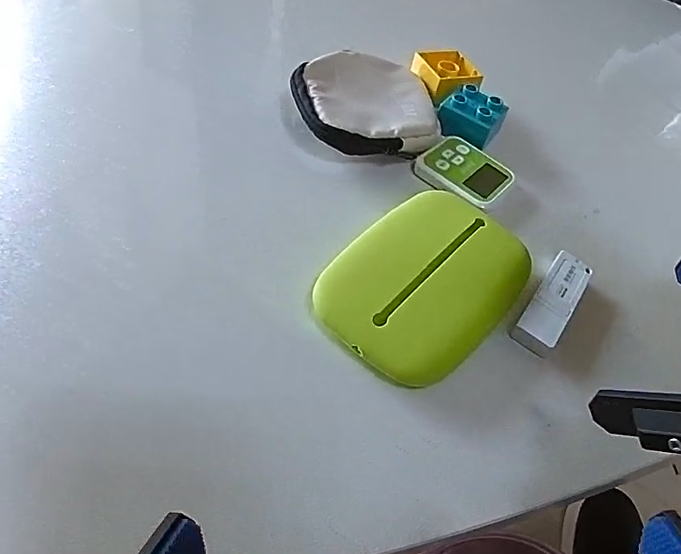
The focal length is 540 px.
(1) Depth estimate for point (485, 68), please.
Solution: Close to 35.8 cm.
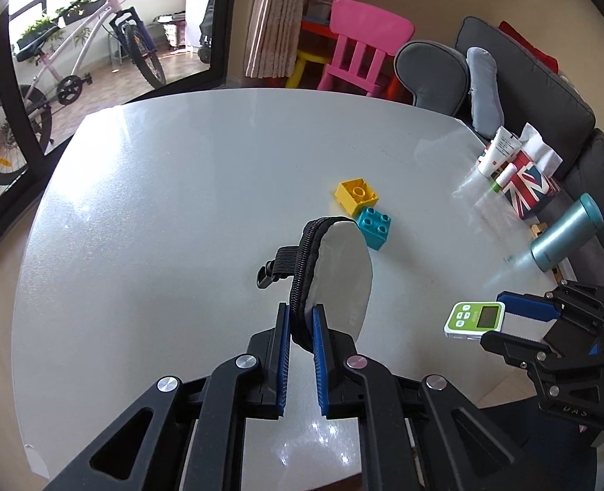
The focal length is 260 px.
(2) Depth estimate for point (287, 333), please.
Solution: Close to 9.8 cm.
